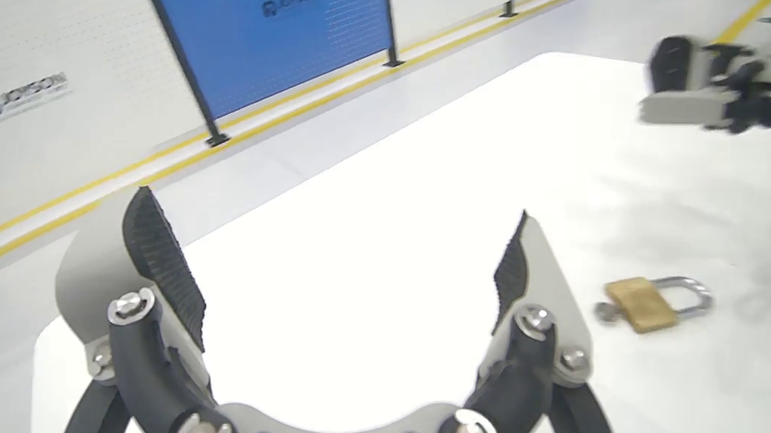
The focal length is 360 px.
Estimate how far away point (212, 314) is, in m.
0.350
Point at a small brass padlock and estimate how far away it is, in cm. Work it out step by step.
Position in the image: (636, 297)
Edge pixels: (595, 306), (713, 302)
Size in pixels = √((713 − 595)² + (306 − 302)²) = 118 px
Physical size ≈ 9.5 cm
Depth = focal length × physical size ÷ size in pixels = 360 × 9.5 ÷ 118 = 29.0 cm
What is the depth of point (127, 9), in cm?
164.6
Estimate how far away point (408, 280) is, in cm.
34.2
